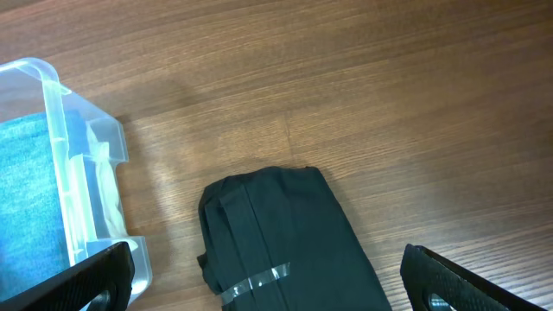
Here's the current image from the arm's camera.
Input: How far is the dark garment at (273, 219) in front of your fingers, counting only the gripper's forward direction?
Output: Approx. 0.185 m.
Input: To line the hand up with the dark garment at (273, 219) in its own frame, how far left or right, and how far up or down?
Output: Left: 0.002 m and down: 0.127 m.
